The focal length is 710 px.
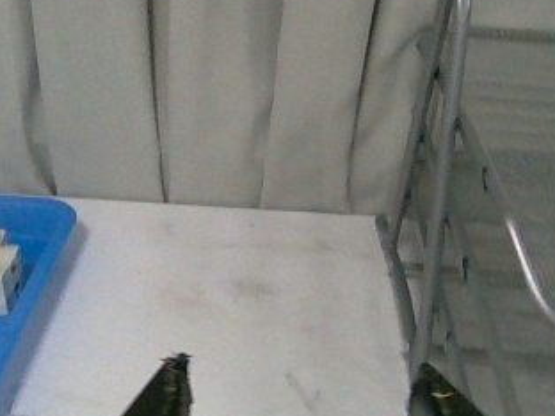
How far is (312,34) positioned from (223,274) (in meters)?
0.21

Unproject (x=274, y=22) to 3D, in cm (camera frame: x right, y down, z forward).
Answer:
(-0.3, -14.8, 56.8)

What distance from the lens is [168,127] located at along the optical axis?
0.62m

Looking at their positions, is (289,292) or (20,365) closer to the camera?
(20,365)

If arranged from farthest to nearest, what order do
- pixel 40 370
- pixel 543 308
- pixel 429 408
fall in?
pixel 40 370 → pixel 543 308 → pixel 429 408

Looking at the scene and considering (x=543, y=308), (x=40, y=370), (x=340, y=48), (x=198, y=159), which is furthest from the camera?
(x=198, y=159)

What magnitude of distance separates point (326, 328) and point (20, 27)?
346 mm

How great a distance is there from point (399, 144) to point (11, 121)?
1.132 ft

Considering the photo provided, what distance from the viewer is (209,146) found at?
63.4cm

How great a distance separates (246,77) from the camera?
1.953 feet

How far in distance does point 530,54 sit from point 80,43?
1.193 ft

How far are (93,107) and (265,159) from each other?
158 mm

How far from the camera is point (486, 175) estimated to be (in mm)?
365

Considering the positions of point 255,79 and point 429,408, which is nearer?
point 429,408

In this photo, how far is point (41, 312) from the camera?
0.53 meters

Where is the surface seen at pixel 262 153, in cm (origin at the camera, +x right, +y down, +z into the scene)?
(-1.4, -4.9, 64.1)

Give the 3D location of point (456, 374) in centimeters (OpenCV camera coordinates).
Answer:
(12.0, 11.2, 48.9)

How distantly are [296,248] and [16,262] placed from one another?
0.24m

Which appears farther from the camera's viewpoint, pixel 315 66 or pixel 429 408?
pixel 315 66

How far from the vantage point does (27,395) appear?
461 millimetres

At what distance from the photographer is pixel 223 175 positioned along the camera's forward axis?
0.66 meters

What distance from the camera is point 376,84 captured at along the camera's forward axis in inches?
23.34

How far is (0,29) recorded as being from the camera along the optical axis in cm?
56.8
